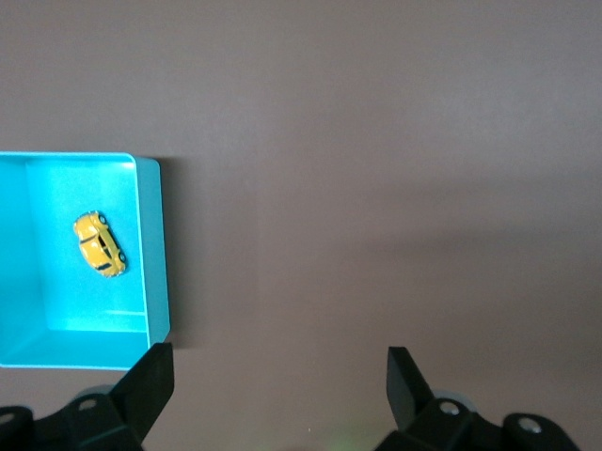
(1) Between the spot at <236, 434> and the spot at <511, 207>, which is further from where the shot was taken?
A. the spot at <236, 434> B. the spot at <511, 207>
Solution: A.
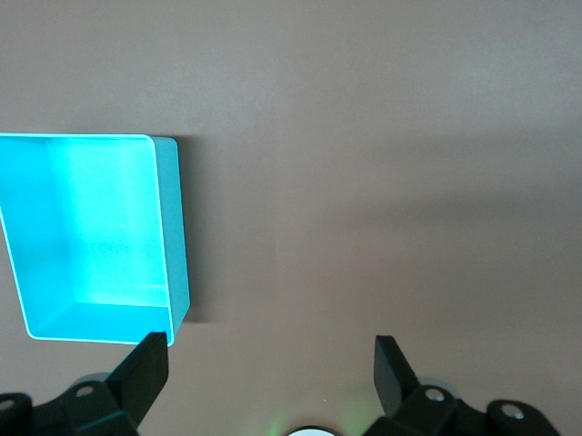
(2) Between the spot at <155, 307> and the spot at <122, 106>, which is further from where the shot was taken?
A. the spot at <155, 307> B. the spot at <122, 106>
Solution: A.
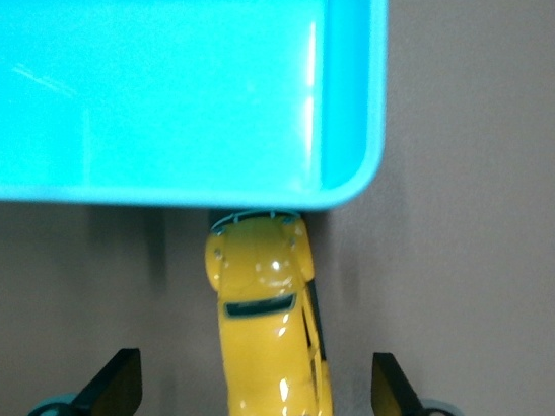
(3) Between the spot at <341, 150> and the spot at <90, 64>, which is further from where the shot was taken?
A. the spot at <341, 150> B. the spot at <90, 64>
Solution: B.
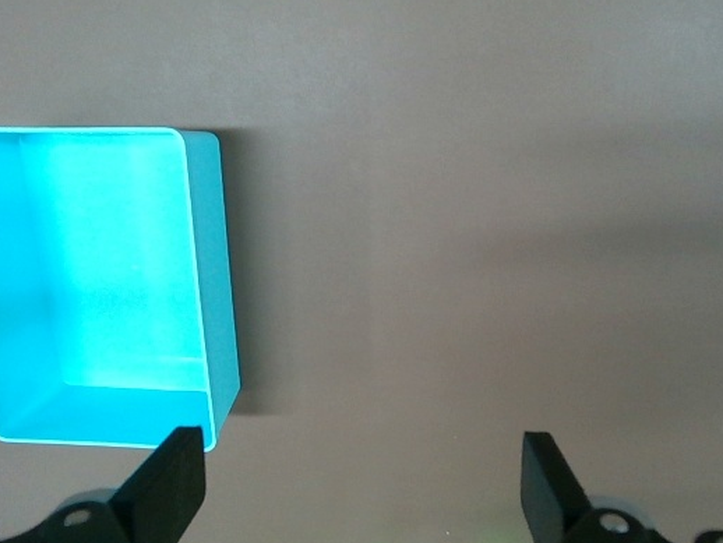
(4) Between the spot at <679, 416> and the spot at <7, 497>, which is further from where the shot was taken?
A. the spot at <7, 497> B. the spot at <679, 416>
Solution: A.
